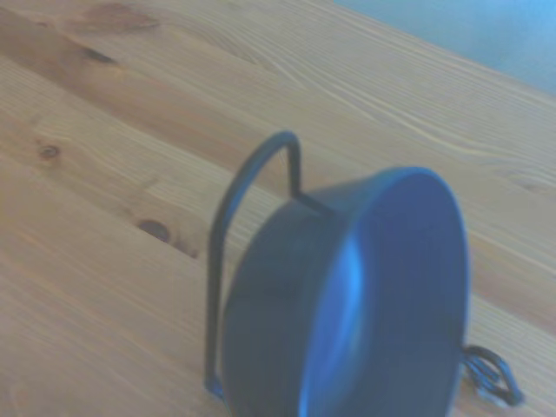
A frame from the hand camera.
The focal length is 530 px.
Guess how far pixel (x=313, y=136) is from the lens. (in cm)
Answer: 32.4 centimetres
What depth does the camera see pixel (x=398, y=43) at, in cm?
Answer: 37.0 centimetres
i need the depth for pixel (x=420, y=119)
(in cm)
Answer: 33.6 centimetres
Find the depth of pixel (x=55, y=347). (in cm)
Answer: 25.0 centimetres
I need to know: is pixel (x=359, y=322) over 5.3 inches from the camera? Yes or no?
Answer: yes
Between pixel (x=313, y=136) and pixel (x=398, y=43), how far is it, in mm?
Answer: 104 millimetres
